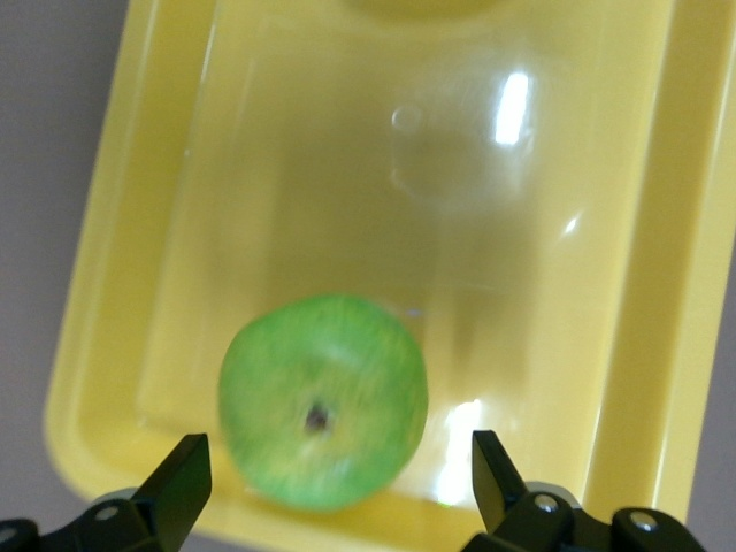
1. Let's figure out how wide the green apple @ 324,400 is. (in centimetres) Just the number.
7.1
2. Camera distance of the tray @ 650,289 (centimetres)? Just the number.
18.3
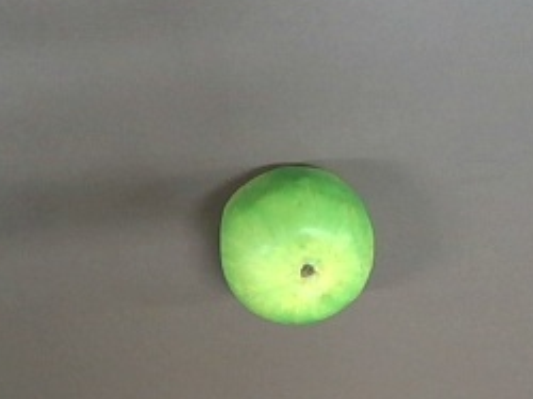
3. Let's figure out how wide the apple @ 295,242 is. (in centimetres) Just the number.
7.7
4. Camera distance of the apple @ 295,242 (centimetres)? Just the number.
39.3
